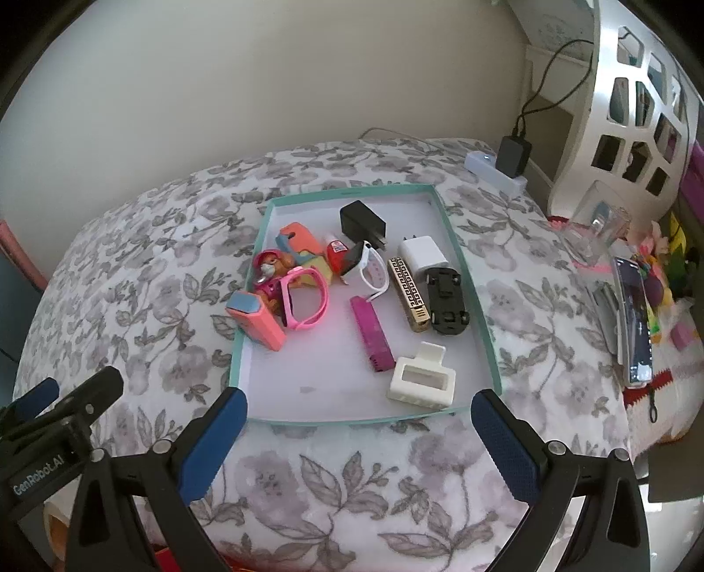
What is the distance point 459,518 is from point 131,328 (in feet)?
1.497

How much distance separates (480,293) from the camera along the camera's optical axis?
27.9 cm

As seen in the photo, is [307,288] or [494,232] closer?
[307,288]

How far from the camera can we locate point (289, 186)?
0.405m

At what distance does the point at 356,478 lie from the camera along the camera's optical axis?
0.193m

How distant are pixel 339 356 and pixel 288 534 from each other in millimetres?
175

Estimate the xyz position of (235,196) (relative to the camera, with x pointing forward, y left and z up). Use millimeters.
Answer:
(407, 210, 197)

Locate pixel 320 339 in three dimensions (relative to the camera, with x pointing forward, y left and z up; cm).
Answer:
(26.1, 3.6, -2.9)

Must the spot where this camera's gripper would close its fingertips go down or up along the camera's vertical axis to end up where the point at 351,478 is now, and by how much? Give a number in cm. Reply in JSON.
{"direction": "down", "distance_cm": 10.3}

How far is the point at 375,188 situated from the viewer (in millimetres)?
351

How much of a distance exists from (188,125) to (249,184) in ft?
0.941

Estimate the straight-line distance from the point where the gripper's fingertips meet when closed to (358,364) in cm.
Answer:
11.7

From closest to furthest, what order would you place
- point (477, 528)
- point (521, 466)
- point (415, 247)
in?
1. point (521, 466)
2. point (477, 528)
3. point (415, 247)

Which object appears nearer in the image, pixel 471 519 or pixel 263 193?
pixel 471 519

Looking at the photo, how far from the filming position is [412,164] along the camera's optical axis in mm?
427

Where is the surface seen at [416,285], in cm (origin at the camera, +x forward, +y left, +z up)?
(27.4, -6.1, 2.5)

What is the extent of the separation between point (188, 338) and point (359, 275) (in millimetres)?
216

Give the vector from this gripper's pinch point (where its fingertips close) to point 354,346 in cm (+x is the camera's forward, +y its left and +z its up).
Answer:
(12.6, 0.3, 0.2)

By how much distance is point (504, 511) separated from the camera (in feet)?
0.523

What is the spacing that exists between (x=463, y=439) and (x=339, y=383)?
0.402ft

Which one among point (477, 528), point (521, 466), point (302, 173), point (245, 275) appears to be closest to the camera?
point (521, 466)

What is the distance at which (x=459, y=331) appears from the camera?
23.1cm

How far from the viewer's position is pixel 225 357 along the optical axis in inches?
10.28

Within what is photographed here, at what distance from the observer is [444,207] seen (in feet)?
1.016

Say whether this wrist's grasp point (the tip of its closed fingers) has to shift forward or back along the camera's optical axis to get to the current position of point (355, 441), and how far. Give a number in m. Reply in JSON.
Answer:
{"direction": "forward", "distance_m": 0.081}

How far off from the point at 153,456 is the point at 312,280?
244 millimetres

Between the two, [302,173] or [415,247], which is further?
[302,173]
